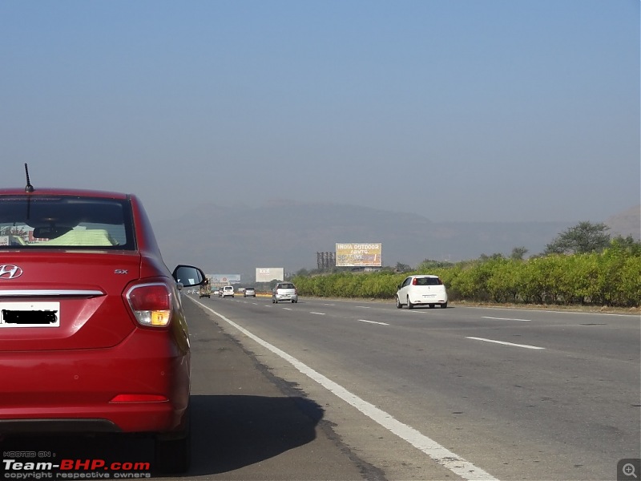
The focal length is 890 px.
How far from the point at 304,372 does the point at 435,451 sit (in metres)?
5.83

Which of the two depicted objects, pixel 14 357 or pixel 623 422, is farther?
pixel 623 422

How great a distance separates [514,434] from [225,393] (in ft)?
12.8

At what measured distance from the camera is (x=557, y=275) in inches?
1459

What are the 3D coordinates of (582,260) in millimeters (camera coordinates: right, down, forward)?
(10425, 780, 35469)

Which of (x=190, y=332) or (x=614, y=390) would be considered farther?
(x=190, y=332)

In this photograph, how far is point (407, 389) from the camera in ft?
33.3

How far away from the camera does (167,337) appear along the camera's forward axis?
16.9 ft

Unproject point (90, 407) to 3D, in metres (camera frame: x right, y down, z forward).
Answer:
(-1.27, 0.93, 4.95)

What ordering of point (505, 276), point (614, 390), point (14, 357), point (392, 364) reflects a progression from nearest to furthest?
point (14, 357) → point (614, 390) → point (392, 364) → point (505, 276)

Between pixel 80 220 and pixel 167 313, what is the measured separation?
1.19m

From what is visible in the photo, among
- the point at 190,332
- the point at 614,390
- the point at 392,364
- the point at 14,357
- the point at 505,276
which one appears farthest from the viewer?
the point at 505,276

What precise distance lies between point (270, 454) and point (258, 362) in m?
7.39

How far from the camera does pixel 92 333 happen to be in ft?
16.4

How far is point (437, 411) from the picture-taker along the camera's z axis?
8469 millimetres

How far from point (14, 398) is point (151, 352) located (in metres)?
0.77

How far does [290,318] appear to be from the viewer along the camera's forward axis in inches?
1192

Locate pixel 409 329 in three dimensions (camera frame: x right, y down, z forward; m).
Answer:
(2.14, 2.14, 21.58)

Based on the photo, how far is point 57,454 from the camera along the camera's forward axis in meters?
6.22

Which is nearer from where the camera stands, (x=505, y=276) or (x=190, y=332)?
(x=190, y=332)

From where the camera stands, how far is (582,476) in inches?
227

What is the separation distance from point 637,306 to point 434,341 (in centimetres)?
1671

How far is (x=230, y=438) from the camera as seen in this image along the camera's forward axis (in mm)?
7105
